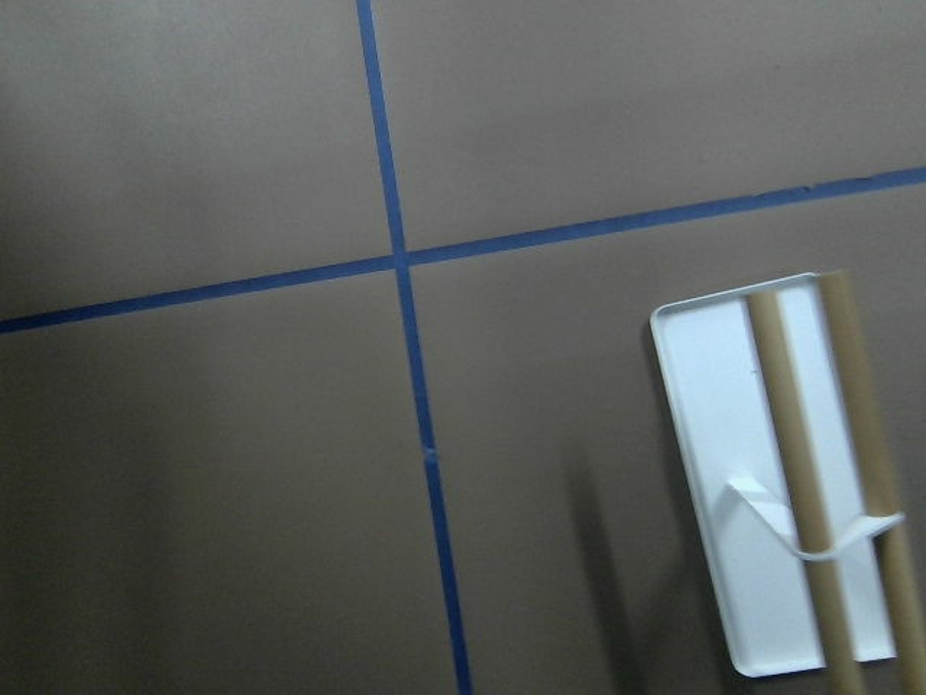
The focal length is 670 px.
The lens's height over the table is 451 millimetres.
